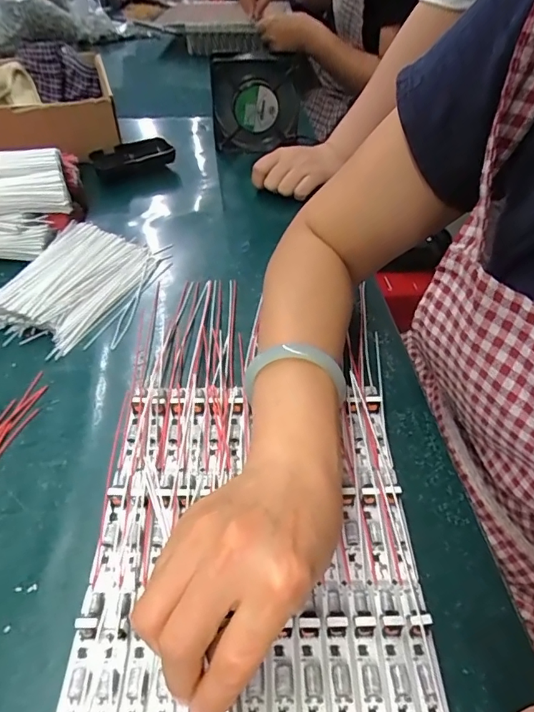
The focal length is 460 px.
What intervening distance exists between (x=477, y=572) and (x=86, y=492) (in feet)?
0.83

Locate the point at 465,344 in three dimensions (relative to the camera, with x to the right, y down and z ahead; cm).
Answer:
(11.6, -0.7, 27.1)

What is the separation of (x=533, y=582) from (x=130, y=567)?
0.936 ft

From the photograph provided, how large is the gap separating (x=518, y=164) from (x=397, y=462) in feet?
0.66

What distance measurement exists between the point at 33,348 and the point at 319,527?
0.31 m

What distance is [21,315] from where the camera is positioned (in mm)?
414

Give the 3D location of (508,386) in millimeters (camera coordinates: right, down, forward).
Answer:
(133, 17, 256)

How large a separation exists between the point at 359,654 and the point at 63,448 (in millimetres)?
237

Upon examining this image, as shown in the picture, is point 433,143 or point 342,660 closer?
point 342,660

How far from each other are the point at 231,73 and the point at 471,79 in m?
0.44

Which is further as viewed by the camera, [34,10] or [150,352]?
[34,10]

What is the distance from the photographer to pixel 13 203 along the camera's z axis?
18.97 inches

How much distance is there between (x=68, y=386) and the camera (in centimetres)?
38.2

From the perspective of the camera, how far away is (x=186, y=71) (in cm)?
95.3

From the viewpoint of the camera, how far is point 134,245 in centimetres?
50.3

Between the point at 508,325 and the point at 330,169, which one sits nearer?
the point at 508,325

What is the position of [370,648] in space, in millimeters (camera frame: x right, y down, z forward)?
(56, 158, 250)

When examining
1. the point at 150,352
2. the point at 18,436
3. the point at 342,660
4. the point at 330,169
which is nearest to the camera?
the point at 342,660

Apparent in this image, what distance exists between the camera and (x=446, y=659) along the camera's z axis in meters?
0.25

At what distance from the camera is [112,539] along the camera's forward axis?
28.5 cm

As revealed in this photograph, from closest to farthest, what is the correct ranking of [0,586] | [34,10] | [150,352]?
[0,586], [150,352], [34,10]

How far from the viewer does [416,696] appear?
0.24m

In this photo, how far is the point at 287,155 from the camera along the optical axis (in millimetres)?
571
